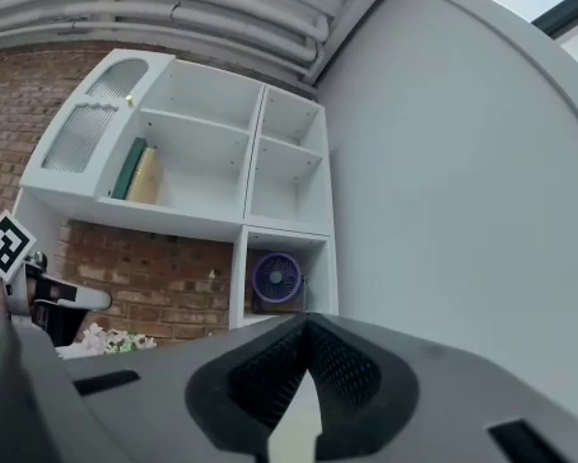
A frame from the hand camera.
camera-to-pixel (190, 248) distance - 73.3 cm.
measured depth of pixel (478, 267) - 33.6 cm.
shallower of pixel (360, 92) and pixel (157, 323) - Pixel (157, 323).
